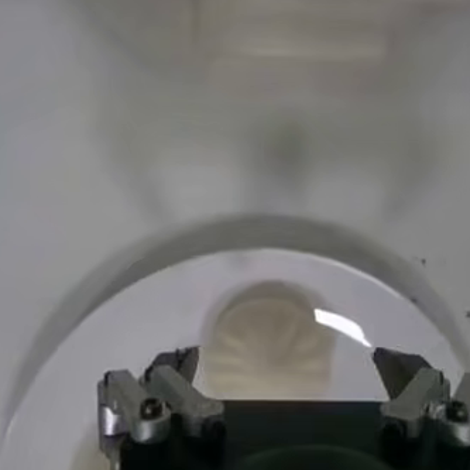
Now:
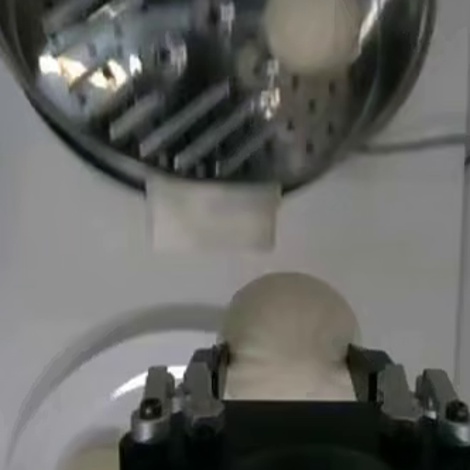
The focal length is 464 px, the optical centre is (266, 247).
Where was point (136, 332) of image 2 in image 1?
[182, 259]
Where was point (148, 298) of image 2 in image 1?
[197, 205]
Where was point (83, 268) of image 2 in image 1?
[93, 164]
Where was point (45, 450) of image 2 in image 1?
[57, 449]
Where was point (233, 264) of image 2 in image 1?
[323, 147]
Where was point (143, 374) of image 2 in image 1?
[198, 323]
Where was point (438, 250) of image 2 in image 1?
out of view
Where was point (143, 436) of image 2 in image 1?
on the gripper
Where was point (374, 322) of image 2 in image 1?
out of view
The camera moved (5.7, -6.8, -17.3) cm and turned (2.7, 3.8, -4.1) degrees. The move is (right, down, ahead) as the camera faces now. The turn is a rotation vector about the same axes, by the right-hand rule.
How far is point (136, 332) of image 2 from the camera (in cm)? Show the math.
In image 1: (182, 259)
Lens distortion: small
With the camera's turn undone = (182, 259) rotated by (-2.7, -3.8, 4.1) degrees = (148, 274)
Shift in y = 274 - 332 = -58 px
Pixels from centre = 274 - 247 = 27 px
Depth = (focal length × move down - pixels from centre × move ahead) / shift = (464 × (-6.8) - 27 × (-17.3)) / (-58) = (-3155.2 - (-467.1)) / (-58) = -2688.1 / (-58) = 46.3 cm
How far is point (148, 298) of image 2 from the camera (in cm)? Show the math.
In image 1: (197, 205)
Lens distortion: small
With the camera's turn undone = (197, 205) rotated by (-2.7, -3.8, 4.1) degrees = (168, 221)
Shift in y = 221 - 298 = -77 px
Pixels from centre = 221 - 247 = -26 px
Depth = (focal length × move down - pixels from centre × move ahead) / shift = (464 × (-6.8) - (-26) × (-17.3)) / (-77) = (-3155.2 - 449.8) / (-77) = -3605 / (-77) = 46.8 cm
